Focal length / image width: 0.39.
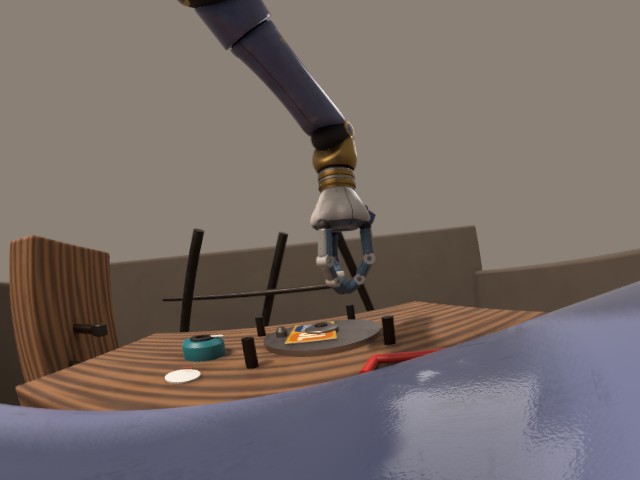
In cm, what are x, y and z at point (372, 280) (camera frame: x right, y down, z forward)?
(44.6, 34.4, 206.5)

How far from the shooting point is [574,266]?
1.10 metres

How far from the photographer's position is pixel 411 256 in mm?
2160

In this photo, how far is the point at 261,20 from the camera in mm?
222

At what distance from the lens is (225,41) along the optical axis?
0.771 ft

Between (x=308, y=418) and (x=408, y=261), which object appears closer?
(x=308, y=418)

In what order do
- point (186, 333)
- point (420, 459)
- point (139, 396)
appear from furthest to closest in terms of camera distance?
point (186, 333) > point (139, 396) > point (420, 459)

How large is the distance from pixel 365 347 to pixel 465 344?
39.0 centimetres

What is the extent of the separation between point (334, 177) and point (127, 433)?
0.37m

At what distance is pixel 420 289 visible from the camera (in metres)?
2.12

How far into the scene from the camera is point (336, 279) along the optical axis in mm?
349

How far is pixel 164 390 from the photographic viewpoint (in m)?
0.25

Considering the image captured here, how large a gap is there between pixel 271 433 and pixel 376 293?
6.975 ft

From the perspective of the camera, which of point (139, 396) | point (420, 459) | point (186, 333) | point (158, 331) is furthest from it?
point (158, 331)

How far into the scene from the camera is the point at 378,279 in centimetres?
207.5

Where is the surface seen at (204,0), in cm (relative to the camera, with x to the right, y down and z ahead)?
(-13.4, -27.8, 17.0)

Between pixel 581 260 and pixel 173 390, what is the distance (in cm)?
218.3

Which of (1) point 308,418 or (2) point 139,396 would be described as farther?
(2) point 139,396

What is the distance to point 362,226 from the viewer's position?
14.44 inches

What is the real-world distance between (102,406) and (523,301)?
2.50 m

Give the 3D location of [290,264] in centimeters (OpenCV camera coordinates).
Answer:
(-23.6, 19.6, 197.7)

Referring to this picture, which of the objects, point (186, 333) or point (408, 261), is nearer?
point (186, 333)

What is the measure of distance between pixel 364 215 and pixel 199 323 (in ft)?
6.22
